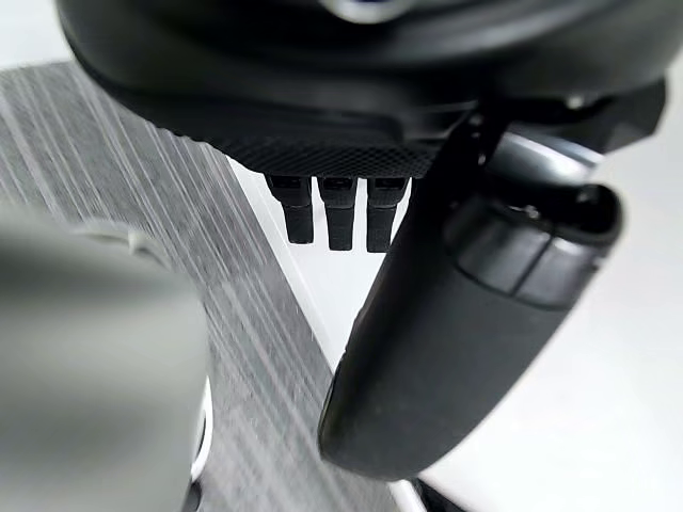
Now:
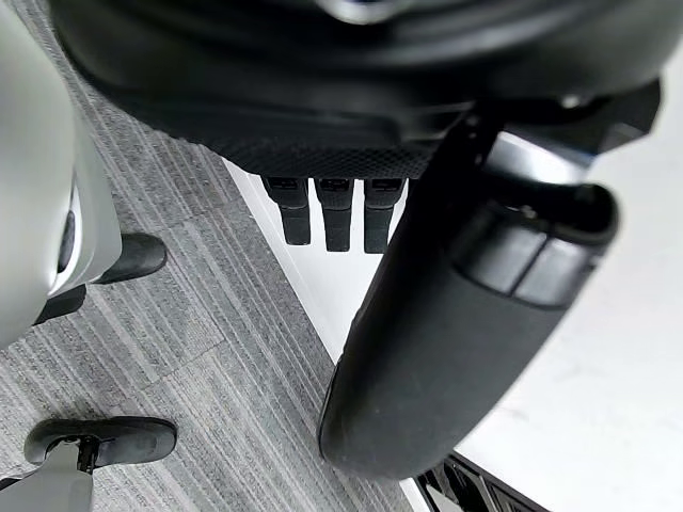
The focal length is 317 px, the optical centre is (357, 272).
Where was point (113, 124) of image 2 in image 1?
[168, 196]
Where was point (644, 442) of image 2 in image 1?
out of view
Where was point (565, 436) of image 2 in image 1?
out of view
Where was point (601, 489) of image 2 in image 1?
out of view
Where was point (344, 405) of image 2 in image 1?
on the gripper
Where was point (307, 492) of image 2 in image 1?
out of view
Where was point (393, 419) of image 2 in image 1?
on the gripper
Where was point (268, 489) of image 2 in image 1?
out of view
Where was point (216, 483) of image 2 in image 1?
out of view
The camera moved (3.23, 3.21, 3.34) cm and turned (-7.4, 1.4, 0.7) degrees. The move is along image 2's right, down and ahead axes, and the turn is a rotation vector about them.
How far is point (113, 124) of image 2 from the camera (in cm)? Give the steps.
Same point in image 1: (168, 196)
Lens distortion: small
Without the rotation = (168, 196) rotated by (7.4, -1.4, -0.7) degrees = (148, 152)
Parallax in x = 148 − 113 = 35 px
Pixels from centre = 148 − 357 = -209 px
Depth = (focal length × move right − pixels from centre × move ahead) / parallax = (317 × 3.23 − (-209) × 3.34) / 35 = (1023.91 − (-698.06)) / 35 = 1721.97 / 35 = 49.2 cm
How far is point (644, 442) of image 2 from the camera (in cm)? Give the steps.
Same point in image 1: out of view, so can't triangulate
Depth by eye ≈ 15.3 cm
